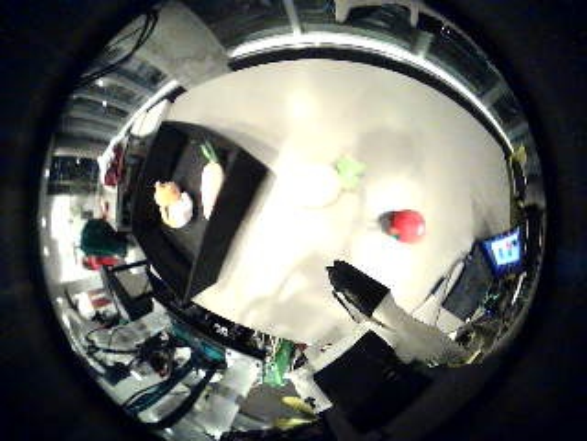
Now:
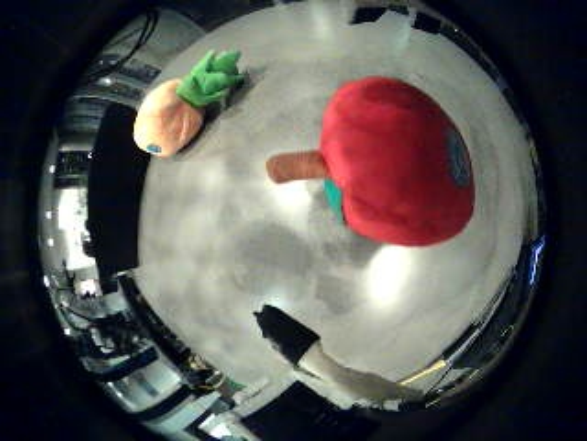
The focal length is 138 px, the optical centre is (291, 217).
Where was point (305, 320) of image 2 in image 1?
[378, 275]
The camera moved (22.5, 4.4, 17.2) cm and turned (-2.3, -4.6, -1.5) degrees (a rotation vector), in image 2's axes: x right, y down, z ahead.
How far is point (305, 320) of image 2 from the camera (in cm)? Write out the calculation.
In image 1: (378, 275)
Lens distortion: too large to triangulate
Estimated depth ~ 10.8 cm
